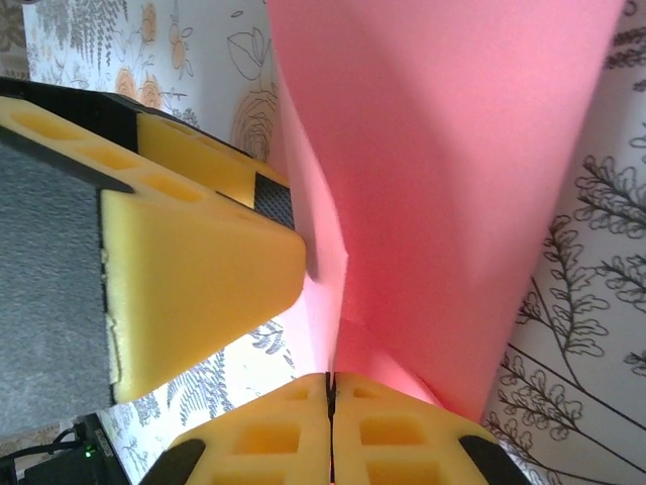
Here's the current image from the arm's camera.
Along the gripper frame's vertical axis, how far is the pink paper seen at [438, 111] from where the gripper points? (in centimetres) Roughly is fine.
6 up
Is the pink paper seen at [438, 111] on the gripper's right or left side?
right
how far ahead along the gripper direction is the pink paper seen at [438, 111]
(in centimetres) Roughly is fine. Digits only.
2
